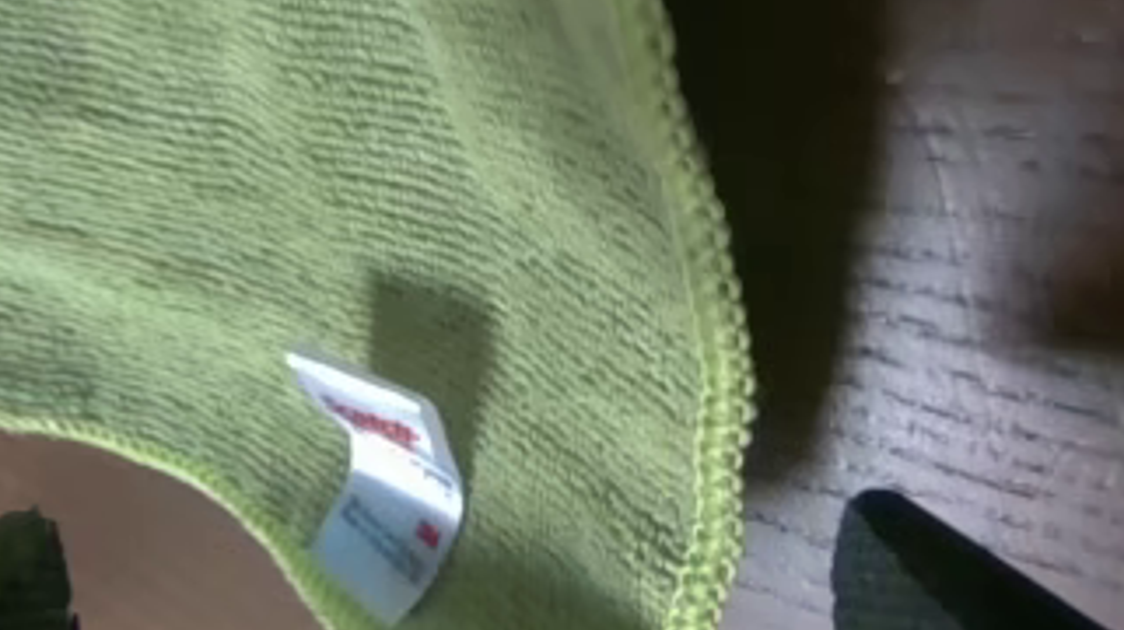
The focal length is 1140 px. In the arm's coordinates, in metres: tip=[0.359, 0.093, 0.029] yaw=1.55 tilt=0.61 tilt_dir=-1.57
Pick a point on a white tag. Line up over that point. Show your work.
White tag: pixel (393, 519)
Going straight down, the gripper lands at: (584, 416)
Error right in the image ≈ -0.027 m
Error up in the image ≈ -0.031 m
Image right, in the arm's axes = (cos(yaw), sin(yaw)) = (cos(1.55), sin(1.55)) = (0.021, 1.000)
Image up, in the arm's axes = (-sin(yaw), cos(yaw)) = (-1.000, 0.021)
Move = error right · image right + error up · image up = -0.027 · (0.021, 1.000) + (-0.031) · (-1.000, 0.021) = (0.030, -0.028) m
Goal = tip + move = (0.359, 0.093) + (0.030, -0.028) = (0.389, 0.065) m
Distance to move = √(0.030² + (-0.028)²) = 0.041 m
Lined up to begin with (within 0.02 m)? 0.041 ≥ 0.02, so no
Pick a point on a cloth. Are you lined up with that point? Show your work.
Cloth: pixel (152, 36)
Going straight down, the gripper lands at: (584, 416)
Error right in the image ≈ -0.071 m
Error up in the image ≈ 0.024 m
Image right, in the arm's axes = (cos(yaw), sin(yaw)) = (cos(1.55), sin(1.55)) = (0.021, 1.000)
Image up, in the arm's axes = (-sin(yaw), cos(yaw)) = (-1.000, 0.021)
Move = error right · image right + error up · image up = -0.071 · (0.021, 1.000) + 0.024 · (-1.000, 0.021) = (-0.025, -0.070) m
Goal = tip + move = (0.359, 0.093) + (-0.025, -0.070) = (0.334, 0.023) m
Distance to move = √((-0.025)² + (-0.070)²) = 0.074 m
Lined up (within 0.02 m)? 0.074 ≥ 0.02, so no
